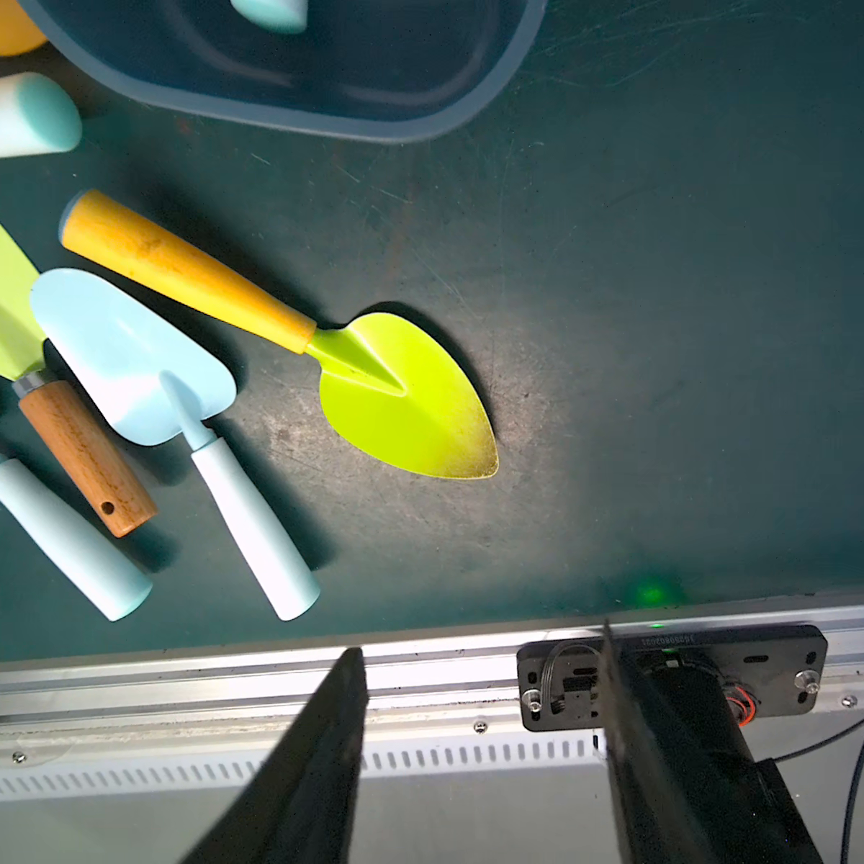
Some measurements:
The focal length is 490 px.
Q1. how much to nudge the hand left or right for the orange-handled green shovel at (399,400)
Measure in m. A rough figure will do. Number only. Use signs: + is left.
A1. +0.05

Q2. Looking down the gripper's axis, how far ahead of the tips is the orange-handled green shovel at (399,400)? Measure in m. A rough figure will do. Number only.
A2. 0.17

